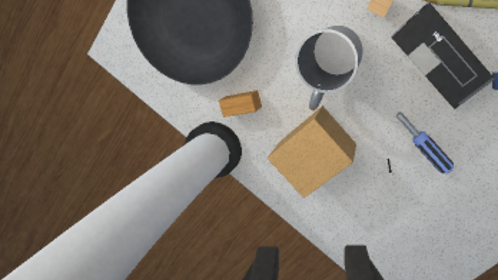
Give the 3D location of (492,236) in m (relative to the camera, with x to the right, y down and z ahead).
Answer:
(0.363, 0.144, 0.479)

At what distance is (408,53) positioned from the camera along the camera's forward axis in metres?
0.404

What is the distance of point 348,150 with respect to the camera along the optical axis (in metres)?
0.460

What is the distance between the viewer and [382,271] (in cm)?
56.4

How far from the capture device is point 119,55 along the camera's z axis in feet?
1.948

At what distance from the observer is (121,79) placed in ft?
1.994

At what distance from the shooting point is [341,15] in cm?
45.3

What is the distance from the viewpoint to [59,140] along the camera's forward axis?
1789 millimetres

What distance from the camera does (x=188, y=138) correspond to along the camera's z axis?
57.9 cm

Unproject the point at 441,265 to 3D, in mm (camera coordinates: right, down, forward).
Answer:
(305, 197, 523)

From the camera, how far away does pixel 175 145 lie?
5.181 ft
